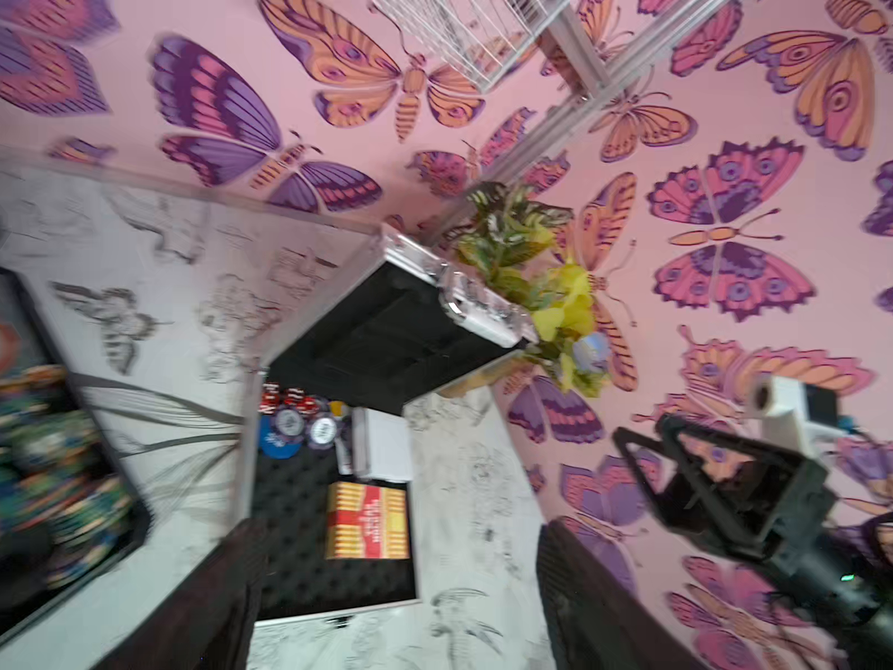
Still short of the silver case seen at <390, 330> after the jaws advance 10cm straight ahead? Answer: Yes.
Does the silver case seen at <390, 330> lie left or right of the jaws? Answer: Left.
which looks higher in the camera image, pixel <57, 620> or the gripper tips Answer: The gripper tips.
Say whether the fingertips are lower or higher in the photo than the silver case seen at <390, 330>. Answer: Lower.
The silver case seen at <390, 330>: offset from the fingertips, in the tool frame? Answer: 1.5cm left, 8.0cm down and 26.5cm forward.
